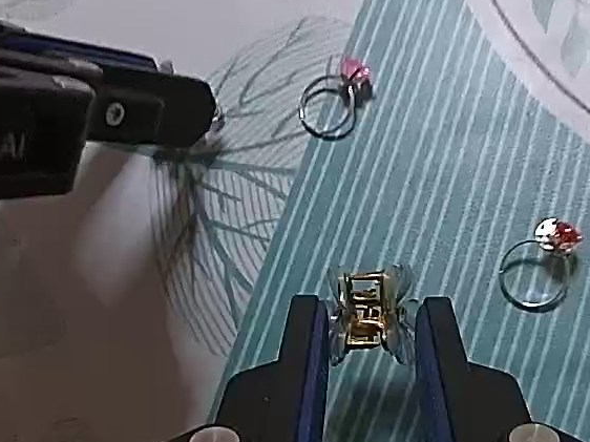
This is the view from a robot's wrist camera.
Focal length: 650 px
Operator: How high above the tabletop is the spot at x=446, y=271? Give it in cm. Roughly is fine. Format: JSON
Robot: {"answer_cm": 0}
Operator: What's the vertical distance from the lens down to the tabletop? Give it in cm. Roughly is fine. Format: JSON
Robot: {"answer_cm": 15}
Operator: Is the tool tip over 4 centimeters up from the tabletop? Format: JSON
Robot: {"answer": false}
